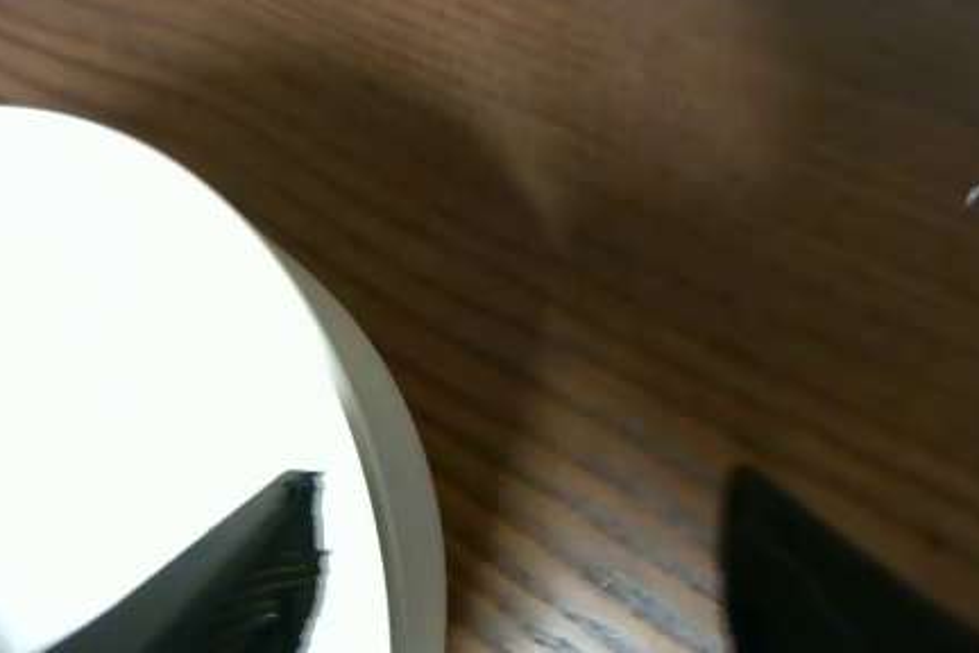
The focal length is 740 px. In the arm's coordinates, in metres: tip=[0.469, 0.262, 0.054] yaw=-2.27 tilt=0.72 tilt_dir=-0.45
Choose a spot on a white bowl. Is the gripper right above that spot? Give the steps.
White bowl: at (23, 359)
Where the gripper would land: (563, 473)
Offset right in the image ≈ -0.125 m
Offset up in the image ≈ 0.024 m
Image right, in the arm's axes = (cos(yaw), sin(yaw)) = (cos(-2.27), sin(-2.27)) = (-0.644, -0.765)
Image up, in the arm's axes = (-sin(yaw), cos(yaw)) = (0.765, -0.644)
Move = offset right * image right + offset up * image up = -0.125 * (-0.644, -0.765) + 0.024 * (0.765, -0.644) = (0.099, 0.080) m
Goal = tip + move = (0.469, 0.262) + (0.099, 0.080) = (0.568, 0.342) m
Length of the move = sqrt(0.099^2 + 0.080^2) = 0.127 m
Lined up (within 0.02 m)? 0.127 >= 0.02, so no
